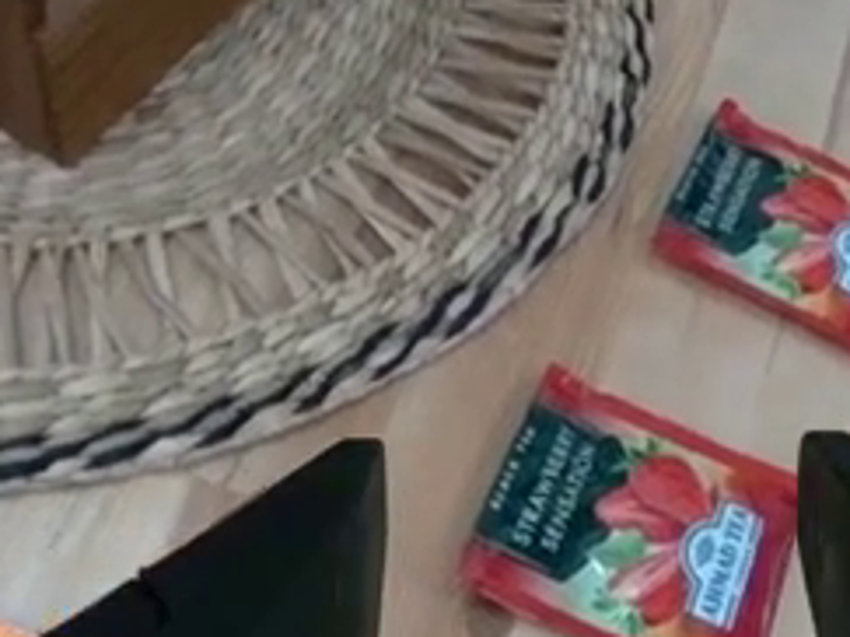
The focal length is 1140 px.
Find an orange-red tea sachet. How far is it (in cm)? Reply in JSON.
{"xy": [634, 530], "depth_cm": 28.0}
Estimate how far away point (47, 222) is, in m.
0.297
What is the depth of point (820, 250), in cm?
33.8
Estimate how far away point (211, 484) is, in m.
0.271
